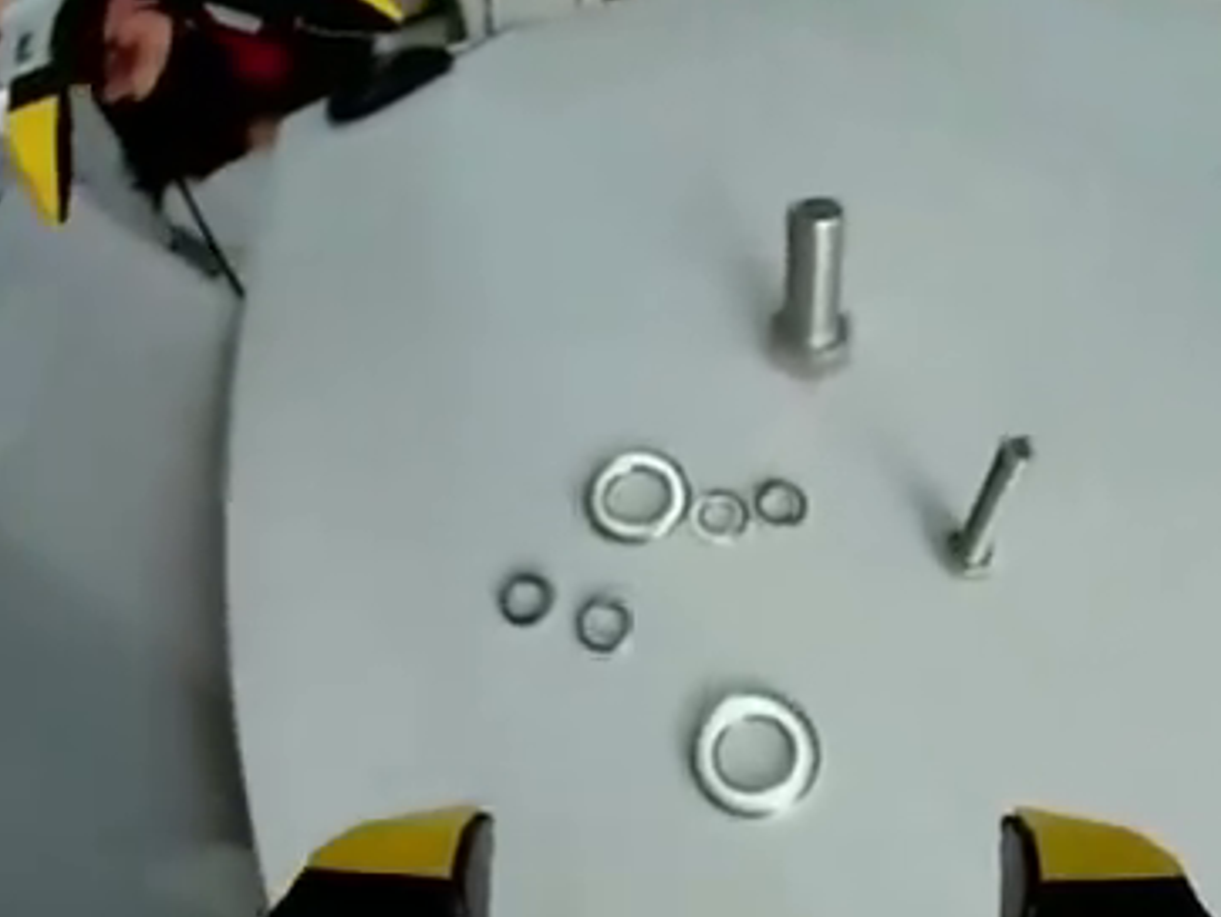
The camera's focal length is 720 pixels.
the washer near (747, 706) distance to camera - 196 millimeters
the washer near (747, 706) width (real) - 34 millimeters
